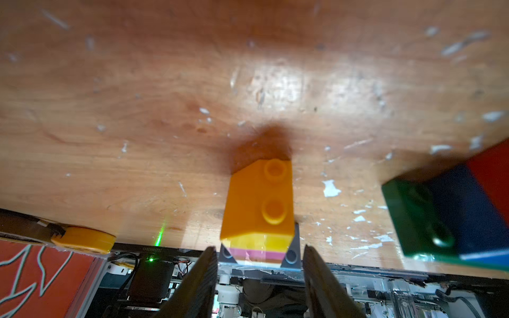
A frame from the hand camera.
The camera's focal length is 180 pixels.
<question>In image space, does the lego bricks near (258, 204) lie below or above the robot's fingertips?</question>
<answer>Above.</answer>
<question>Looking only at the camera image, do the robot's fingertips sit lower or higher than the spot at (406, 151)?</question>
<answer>Lower.</answer>
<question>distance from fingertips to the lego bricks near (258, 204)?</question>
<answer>4.2 centimetres.</answer>
